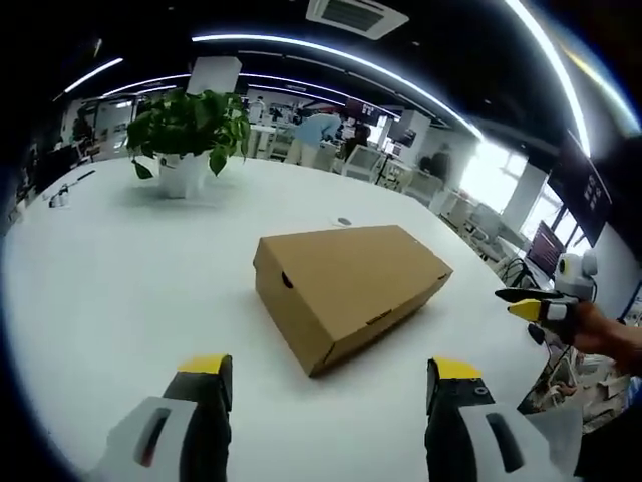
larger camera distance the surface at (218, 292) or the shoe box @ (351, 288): surface at (218, 292)
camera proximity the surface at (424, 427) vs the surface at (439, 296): surface at (424, 427)
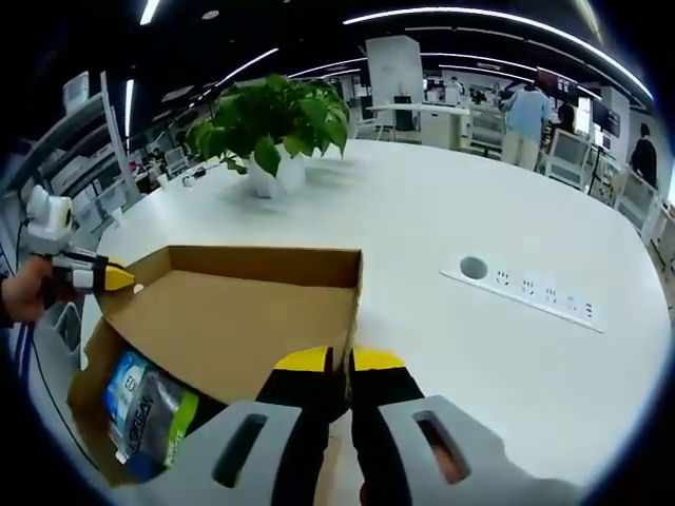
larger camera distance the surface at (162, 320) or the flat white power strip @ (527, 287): flat white power strip @ (527, 287)
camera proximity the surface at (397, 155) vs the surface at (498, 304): surface at (498, 304)
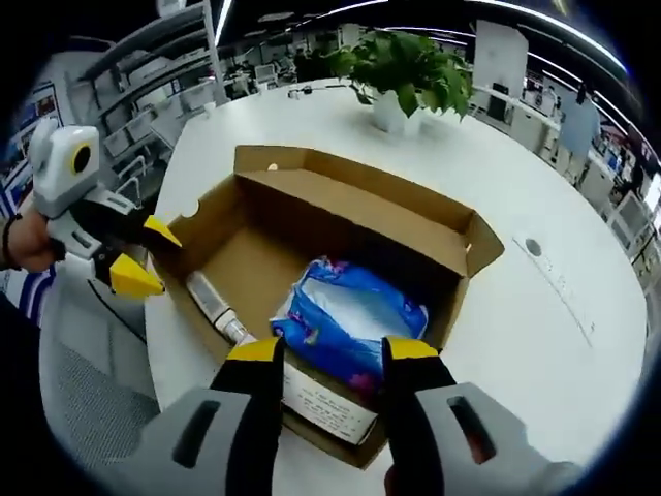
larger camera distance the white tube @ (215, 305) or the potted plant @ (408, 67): potted plant
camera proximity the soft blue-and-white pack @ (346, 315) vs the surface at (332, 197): soft blue-and-white pack @ (346, 315)
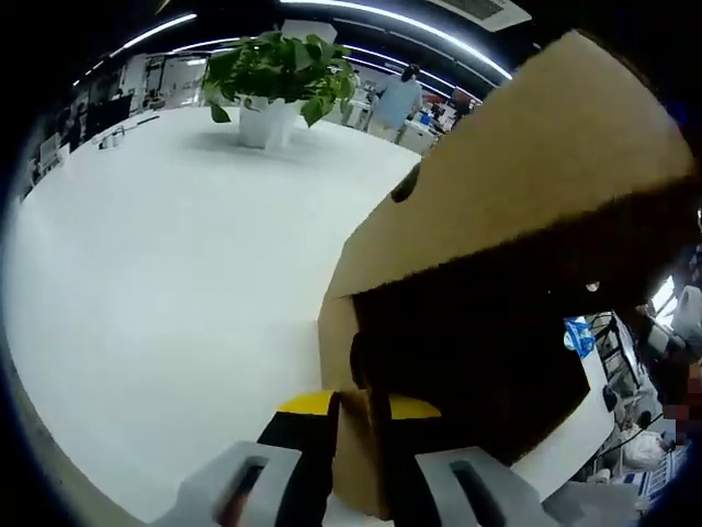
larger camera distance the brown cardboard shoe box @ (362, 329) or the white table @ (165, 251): white table
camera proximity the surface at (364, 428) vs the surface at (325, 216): surface at (364, 428)
